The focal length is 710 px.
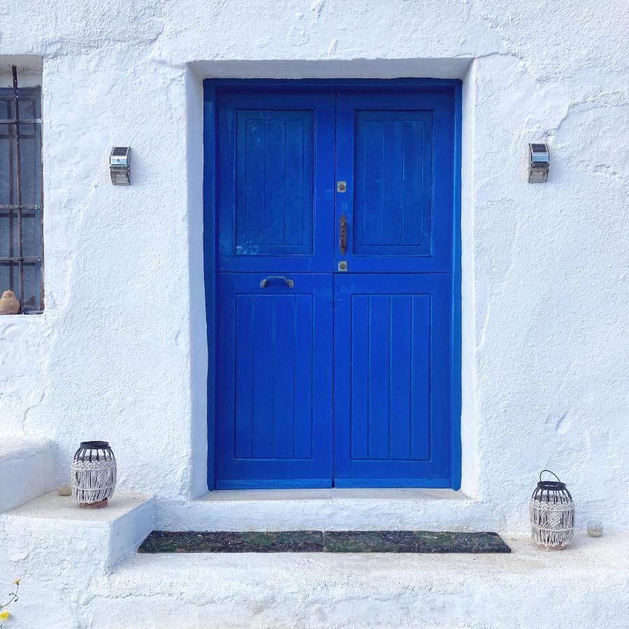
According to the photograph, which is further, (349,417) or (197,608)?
(349,417)

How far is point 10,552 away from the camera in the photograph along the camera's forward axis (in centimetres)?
280

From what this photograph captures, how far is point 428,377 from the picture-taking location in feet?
11.3

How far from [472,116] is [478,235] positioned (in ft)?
1.78

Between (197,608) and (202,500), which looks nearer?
(197,608)

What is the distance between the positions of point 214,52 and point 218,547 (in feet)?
7.16

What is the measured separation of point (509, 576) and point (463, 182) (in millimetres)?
1766

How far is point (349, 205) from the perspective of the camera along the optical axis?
3.43 meters

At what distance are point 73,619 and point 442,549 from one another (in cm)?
150

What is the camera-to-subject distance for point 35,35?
3.26m

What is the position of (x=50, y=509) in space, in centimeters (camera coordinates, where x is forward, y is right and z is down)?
(296, -110, 82)

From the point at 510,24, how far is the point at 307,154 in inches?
43.0

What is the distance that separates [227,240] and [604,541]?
7.19ft

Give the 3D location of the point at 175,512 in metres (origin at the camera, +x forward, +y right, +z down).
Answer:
(3.23, -0.64, 0.91)

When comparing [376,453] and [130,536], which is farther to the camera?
[376,453]

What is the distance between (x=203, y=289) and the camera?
3398 mm

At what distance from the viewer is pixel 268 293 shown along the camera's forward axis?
11.4 ft

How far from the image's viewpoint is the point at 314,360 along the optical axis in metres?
3.47

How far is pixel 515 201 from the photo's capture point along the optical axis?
3.19m

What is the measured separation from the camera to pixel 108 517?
111 inches

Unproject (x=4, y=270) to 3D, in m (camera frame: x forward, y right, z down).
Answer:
(3.52, -1.54, -0.22)
